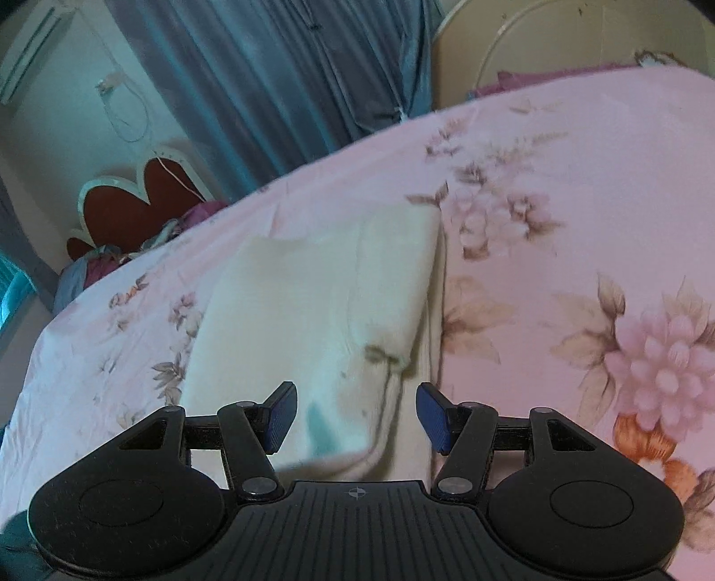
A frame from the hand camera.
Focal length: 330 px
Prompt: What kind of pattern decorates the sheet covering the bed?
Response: The sheet is decorated with a printed pattern of flowers and leaves.

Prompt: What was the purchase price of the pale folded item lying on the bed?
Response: The price of the folded item cannot be determined from the photo.

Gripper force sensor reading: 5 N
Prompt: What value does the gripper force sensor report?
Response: It reports 5 N.

Prompt: Could you estimate how far the pink floral bedsheet at (557, 214) is from the camera (inches)?
Response: About 9.0 in.

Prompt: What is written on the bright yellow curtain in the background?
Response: The curtain is blue-grey, not yellow, and no writing is visible.

Prompt: Depth of point (169, 389) from the viewer (inches)?
Response: I'd say 11.2 in.

